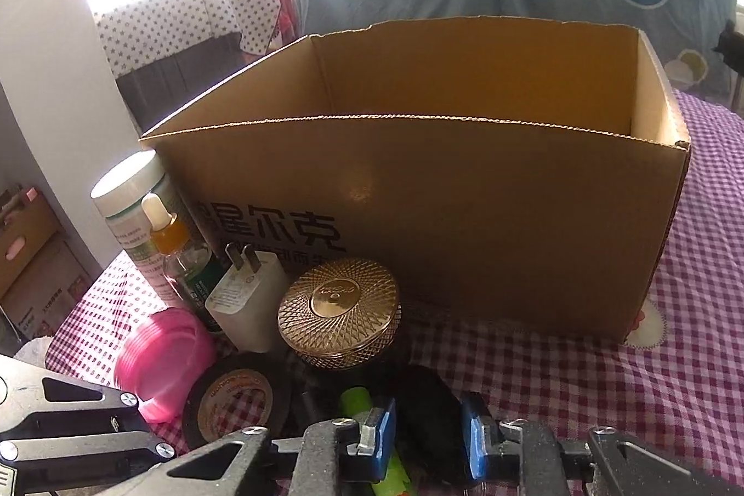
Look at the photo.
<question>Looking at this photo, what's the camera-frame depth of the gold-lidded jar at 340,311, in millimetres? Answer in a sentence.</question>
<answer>The distance between the lens and the gold-lidded jar at 340,311 is 164 mm.</answer>
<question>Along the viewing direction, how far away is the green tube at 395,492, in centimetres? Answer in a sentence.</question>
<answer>Looking through the camera, the green tube at 395,492 is about 14.0 cm away.</answer>
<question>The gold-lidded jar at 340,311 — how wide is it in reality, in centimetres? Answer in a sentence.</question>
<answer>From the image, the width of the gold-lidded jar at 340,311 is estimated at 5.2 cm.</answer>
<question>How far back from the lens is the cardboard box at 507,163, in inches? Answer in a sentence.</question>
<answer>The range from the camera to the cardboard box at 507,163 is 5.1 in.</answer>
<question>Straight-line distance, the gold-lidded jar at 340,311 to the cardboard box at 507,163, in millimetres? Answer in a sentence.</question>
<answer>The segment joining the gold-lidded jar at 340,311 and the cardboard box at 507,163 has a length of 87 mm.</answer>
